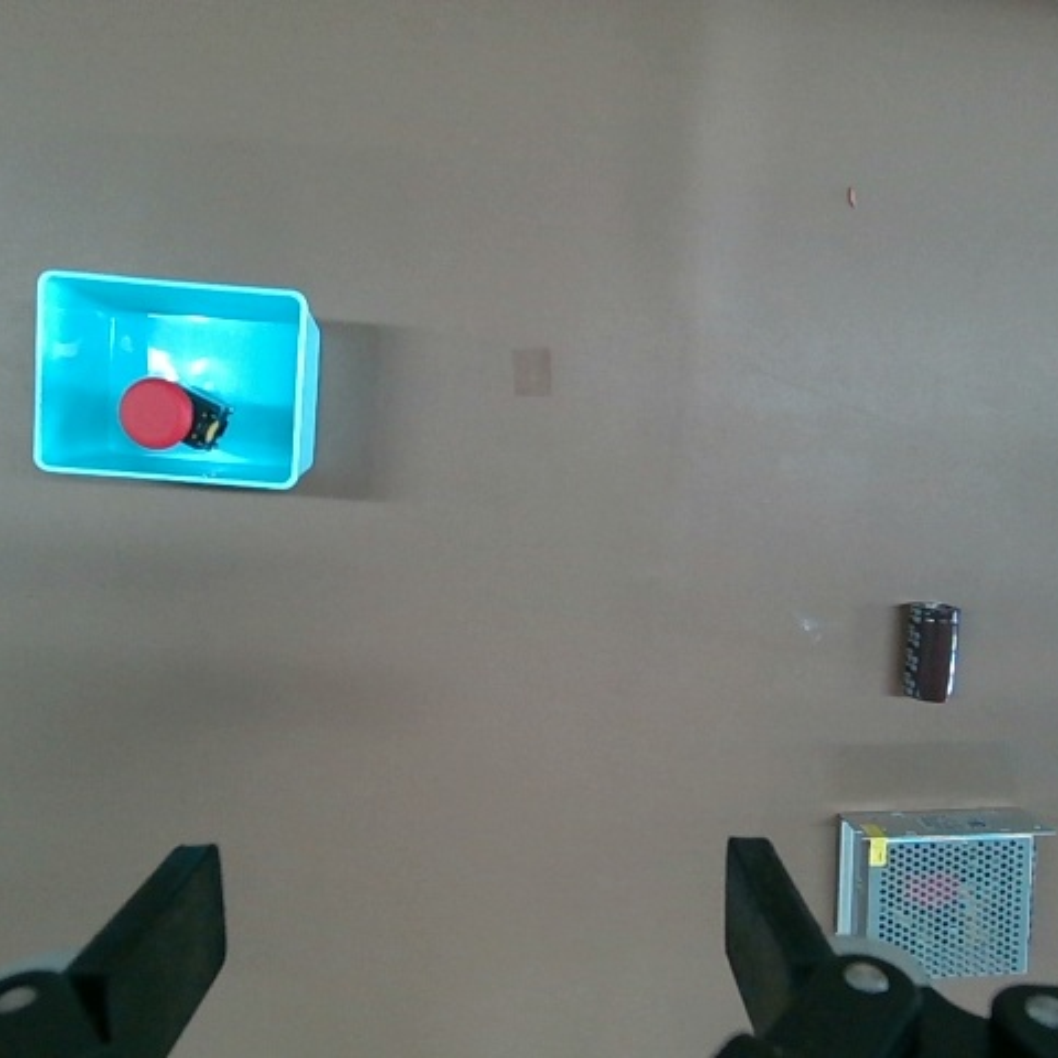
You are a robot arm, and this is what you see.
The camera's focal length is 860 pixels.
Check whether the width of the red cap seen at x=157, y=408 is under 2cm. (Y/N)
N
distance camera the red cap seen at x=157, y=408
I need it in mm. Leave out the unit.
455
